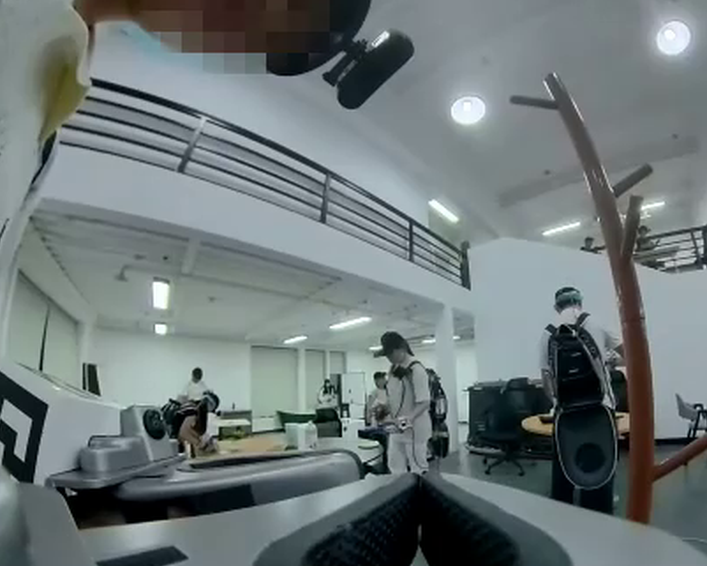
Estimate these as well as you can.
Question: Order the surface at column 394, row 208 and the pole near column 637, row 372 by distance to the camera: which is closest?
Answer: the pole near column 637, row 372

Question: Camera-to-surface at column 593, row 263 range, in feet?
Answer: roughly 11.4ft

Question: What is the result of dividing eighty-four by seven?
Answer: Eighty-four divided by seven is twelve.

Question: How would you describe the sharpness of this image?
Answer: The image is somewhat soft, and fine details in the background are indistinct.

Question: Find the depth of the surface at column 503, row 320. [feet]
Answer: roughly 14.3ft

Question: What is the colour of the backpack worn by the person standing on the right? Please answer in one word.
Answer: Black

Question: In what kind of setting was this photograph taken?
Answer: A large indoor workspace

